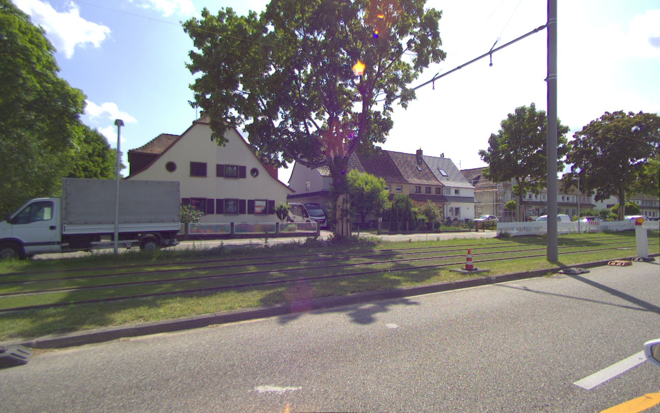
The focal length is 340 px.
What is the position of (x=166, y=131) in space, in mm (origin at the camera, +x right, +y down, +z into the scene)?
(-14602, -6492, 29692)

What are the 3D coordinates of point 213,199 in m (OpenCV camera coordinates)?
(-9.69, -0.73, 27.64)

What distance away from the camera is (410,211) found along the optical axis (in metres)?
30.8

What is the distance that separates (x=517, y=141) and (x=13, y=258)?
28.1 metres

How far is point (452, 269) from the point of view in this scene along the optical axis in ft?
28.1

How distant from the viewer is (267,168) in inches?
1176

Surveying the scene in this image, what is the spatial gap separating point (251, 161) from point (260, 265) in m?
20.5

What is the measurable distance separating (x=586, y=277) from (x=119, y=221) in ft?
48.6

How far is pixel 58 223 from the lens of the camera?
11.7 metres

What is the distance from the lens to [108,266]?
9.72 m

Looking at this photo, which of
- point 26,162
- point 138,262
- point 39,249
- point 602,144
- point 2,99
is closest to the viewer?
point 138,262

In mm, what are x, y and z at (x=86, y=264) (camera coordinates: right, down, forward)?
(-7312, 1588, 10052)

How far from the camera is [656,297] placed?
6.17 metres

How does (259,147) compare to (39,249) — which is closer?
(39,249)

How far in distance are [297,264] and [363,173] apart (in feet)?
86.8

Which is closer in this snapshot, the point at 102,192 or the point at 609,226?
the point at 102,192

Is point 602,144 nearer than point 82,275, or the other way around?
point 82,275

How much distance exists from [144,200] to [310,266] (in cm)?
761

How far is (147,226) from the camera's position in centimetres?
1298

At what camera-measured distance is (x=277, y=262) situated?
10.6 m

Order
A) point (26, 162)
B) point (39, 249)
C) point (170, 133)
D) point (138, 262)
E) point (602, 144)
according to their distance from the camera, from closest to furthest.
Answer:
point (138, 262), point (39, 249), point (26, 162), point (170, 133), point (602, 144)

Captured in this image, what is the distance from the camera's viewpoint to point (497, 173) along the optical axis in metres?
27.7

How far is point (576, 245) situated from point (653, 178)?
3968cm
